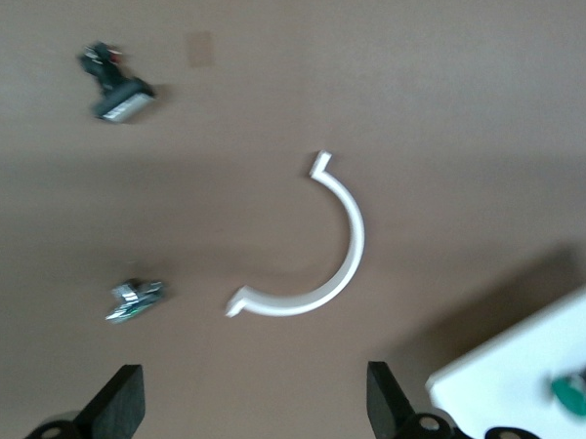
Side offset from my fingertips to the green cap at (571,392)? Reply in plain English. I'd say 288 millimetres right.
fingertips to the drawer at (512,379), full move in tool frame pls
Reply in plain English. Should be 236 millimetres right, 103 millimetres down and 195 millimetres forward.
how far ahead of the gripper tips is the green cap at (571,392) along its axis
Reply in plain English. Approximately 187 millimetres.
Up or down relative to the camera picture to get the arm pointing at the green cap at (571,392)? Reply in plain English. The gripper should go down.
